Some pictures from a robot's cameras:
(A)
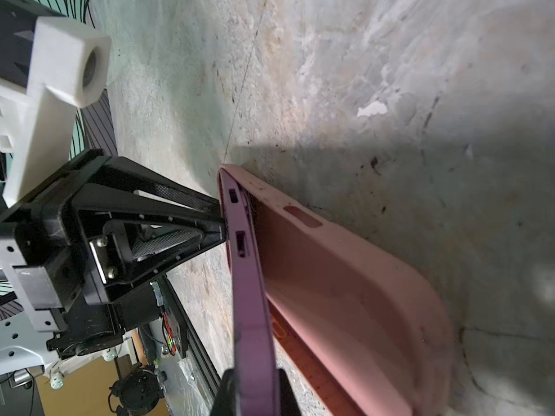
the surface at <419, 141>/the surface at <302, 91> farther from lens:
the surface at <302, 91>
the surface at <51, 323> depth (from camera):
0.149 m
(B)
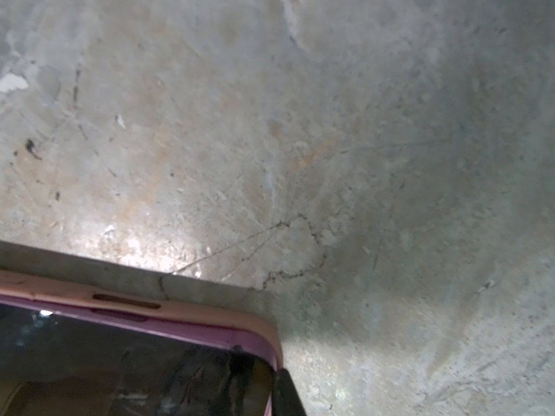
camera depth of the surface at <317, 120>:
0.085 m
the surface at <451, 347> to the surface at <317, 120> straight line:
0.088 m
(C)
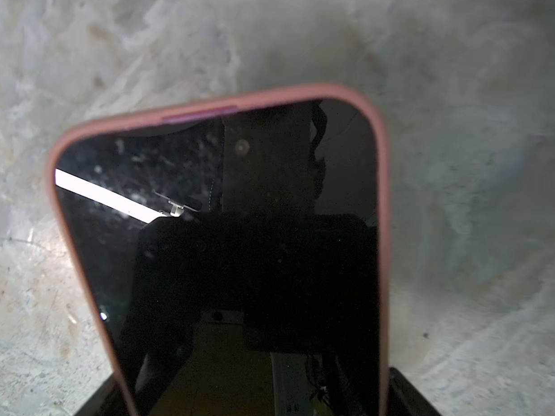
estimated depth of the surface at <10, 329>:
0.134 m
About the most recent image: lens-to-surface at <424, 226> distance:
0.132 m
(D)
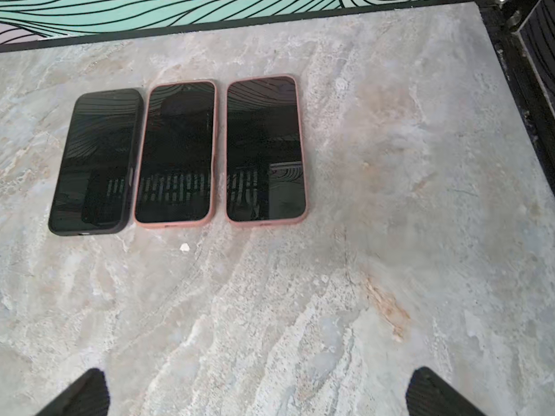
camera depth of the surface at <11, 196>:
0.286 m
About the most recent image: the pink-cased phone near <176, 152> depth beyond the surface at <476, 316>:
0.049 m
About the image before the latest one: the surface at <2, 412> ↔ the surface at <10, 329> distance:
0.045 m
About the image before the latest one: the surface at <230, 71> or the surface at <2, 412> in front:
the surface at <230, 71>
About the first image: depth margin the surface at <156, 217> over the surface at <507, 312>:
0.079 m
